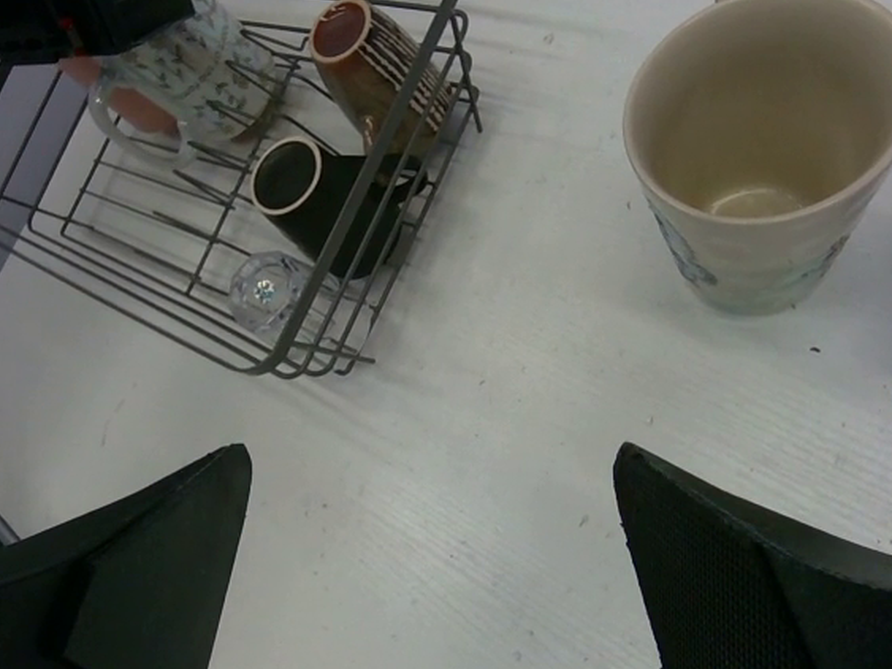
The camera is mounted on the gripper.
Q: Which edge should a side-to-side scan start from, right or left, if the brown cup at pixel (x=363, y=53) is meant to come after the cream mug at pixel (x=775, y=108)?
Options: right | left
A: right
Q: To push the cream mug at pixel (x=775, y=108) toward the black mug at pixel (x=300, y=183), should I put my hand on the right or left side of the cream mug at pixel (x=775, y=108), as seen from the camera?
Options: left | right
A: right
Q: When packing items in order from the camera's right side to its left side, would the gripper be packed before the black mug at pixel (x=300, y=183)?
Options: yes | no
A: yes
